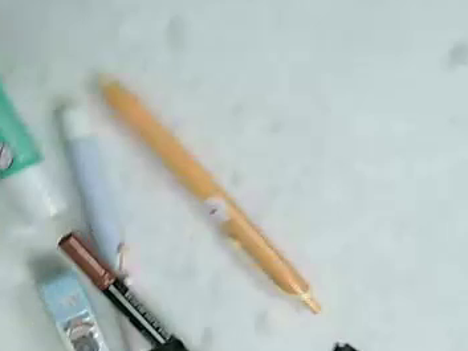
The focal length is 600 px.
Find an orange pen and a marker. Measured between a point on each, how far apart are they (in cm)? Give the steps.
Orange pen: pixel (207, 194), depth ≈ 28.0 cm
Marker: pixel (142, 317), depth ≈ 27.5 cm
Gap across the image ≈ 6.5 cm
Depth gap = 28.0 - 27.5 = 0.5 cm
Total distance = sqrt(gap across the image^2 + depth gap^2) = sqrt(6.5^2 + 0.5^2) = 6.5 cm
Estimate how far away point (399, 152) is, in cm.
31.6
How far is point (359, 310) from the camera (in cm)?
31.7
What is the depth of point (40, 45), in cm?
25.3
